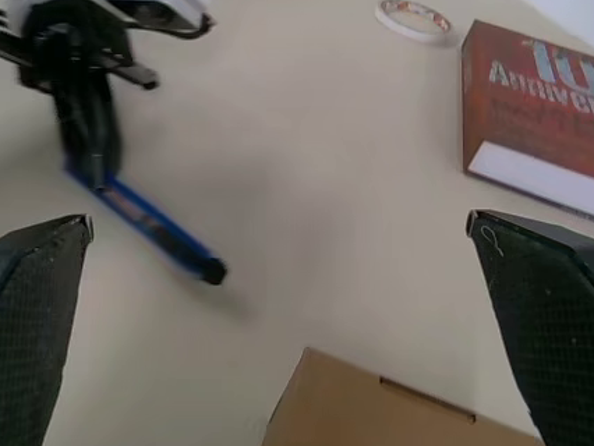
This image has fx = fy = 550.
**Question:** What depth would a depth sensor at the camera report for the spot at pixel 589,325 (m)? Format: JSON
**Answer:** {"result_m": 0.072}

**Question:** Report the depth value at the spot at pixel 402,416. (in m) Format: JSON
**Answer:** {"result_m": 0.191}

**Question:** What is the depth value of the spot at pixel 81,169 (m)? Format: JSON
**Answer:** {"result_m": 0.293}

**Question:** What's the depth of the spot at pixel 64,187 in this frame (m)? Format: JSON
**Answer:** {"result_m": 0.293}

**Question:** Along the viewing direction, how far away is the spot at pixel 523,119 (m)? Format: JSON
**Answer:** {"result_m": 0.436}

